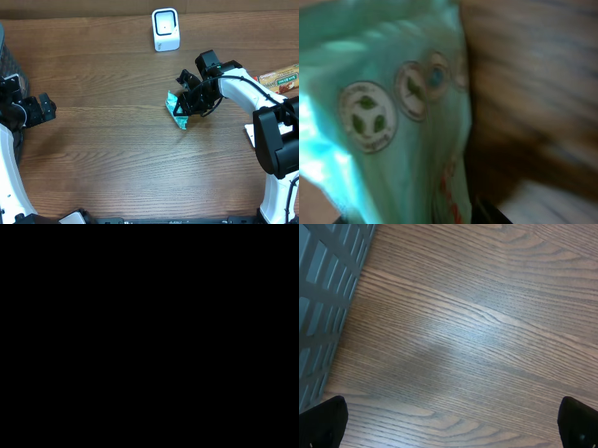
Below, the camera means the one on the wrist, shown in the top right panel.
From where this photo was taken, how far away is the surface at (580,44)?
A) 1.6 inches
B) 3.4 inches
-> B
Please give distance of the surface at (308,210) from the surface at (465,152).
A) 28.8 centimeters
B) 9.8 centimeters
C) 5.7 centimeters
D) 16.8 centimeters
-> D
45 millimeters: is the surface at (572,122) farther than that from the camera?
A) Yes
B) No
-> A
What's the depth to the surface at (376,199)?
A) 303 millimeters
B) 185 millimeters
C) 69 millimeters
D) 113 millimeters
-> C
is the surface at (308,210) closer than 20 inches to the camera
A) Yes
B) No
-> A
